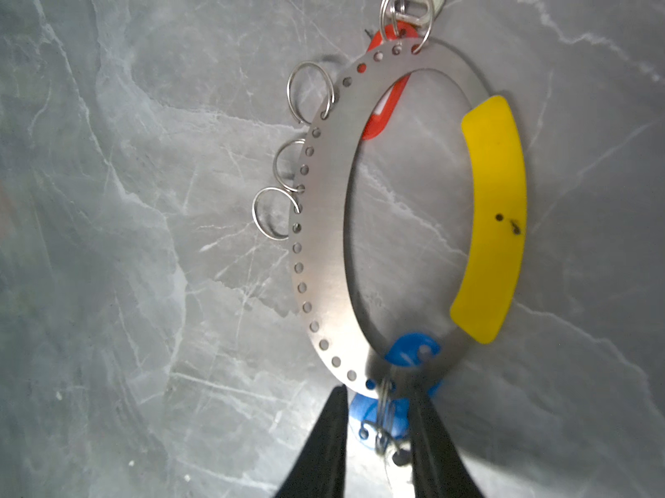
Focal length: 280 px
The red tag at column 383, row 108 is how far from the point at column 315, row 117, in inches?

around 1.3 inches

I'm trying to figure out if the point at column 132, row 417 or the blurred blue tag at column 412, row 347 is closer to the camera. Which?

the blurred blue tag at column 412, row 347

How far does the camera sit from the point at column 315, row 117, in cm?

around 13.2 centimetres

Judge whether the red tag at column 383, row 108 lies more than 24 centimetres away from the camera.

nope

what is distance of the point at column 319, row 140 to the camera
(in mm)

around 130 millimetres

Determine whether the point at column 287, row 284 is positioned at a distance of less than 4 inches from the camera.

nope

